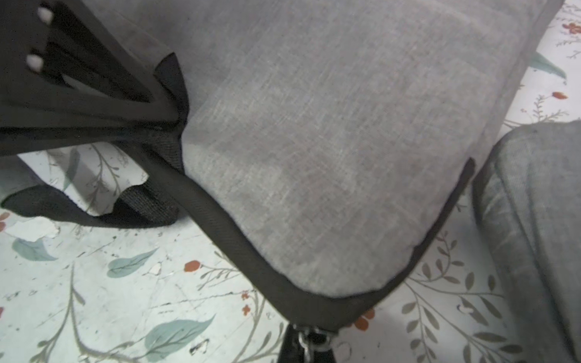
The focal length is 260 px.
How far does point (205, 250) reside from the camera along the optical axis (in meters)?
0.14

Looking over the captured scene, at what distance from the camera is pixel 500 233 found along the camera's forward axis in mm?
110

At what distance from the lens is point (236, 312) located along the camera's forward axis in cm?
12.3

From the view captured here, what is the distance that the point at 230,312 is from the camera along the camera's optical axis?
0.12 m

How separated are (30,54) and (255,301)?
4.73 inches

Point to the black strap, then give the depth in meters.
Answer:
(164,142), 0.131 meters

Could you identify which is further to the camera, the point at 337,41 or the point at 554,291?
the point at 337,41

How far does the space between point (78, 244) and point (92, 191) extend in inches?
1.28

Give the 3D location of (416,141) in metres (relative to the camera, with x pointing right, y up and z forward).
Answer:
(0.055, 0.016, 0.112)

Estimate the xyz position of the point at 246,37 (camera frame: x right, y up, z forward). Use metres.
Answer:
(-0.022, 0.067, 0.136)

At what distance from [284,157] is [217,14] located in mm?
91

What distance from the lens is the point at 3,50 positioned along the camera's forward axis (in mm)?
87

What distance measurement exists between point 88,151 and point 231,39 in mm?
129

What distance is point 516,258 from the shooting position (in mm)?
103

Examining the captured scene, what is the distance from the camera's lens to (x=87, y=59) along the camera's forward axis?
0.12 metres

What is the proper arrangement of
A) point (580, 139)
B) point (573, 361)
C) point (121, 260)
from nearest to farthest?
point (573, 361), point (580, 139), point (121, 260)

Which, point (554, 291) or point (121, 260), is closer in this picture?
point (554, 291)

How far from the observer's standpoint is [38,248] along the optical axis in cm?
15.4
